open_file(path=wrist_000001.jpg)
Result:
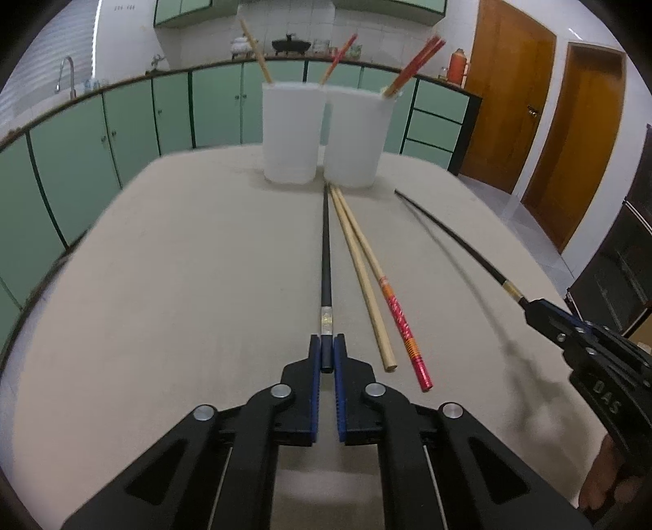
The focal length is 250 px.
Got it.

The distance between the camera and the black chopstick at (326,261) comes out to 19.0 centimetres.
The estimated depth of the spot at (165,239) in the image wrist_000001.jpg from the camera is 20.3 centimetres.
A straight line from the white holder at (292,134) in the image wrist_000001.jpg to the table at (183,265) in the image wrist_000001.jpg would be 18.1 centimetres long.
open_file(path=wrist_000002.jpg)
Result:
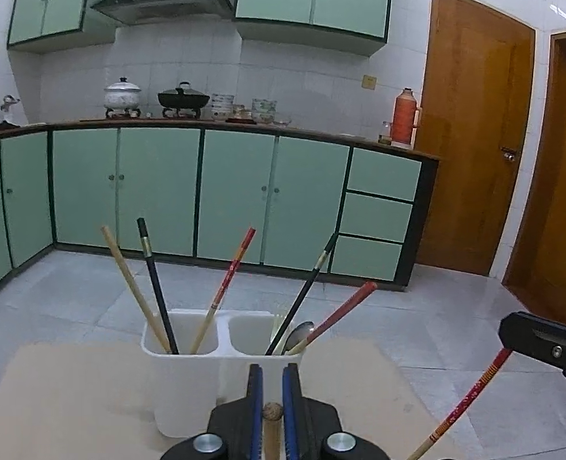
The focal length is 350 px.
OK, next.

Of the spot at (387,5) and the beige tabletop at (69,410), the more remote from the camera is the spot at (387,5).
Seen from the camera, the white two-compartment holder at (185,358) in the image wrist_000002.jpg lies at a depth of 27.8 centimetres.
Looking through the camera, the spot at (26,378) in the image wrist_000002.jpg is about 34.0 centimetres away.
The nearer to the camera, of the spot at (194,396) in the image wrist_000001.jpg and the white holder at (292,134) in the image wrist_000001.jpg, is the spot at (194,396) in the image wrist_000001.jpg.
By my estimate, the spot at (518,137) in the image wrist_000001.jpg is 158.4 centimetres from the camera.
